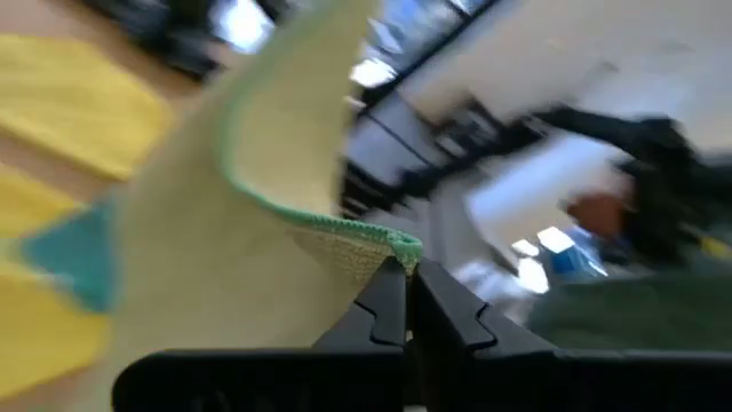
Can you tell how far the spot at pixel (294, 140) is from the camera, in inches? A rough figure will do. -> 7
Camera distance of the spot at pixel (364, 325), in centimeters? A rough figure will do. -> 6
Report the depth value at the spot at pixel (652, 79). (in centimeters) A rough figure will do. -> 293
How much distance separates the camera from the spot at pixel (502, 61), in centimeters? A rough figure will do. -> 311
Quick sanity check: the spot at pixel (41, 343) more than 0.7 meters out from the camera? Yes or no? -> no
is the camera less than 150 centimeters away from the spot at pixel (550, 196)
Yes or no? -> no
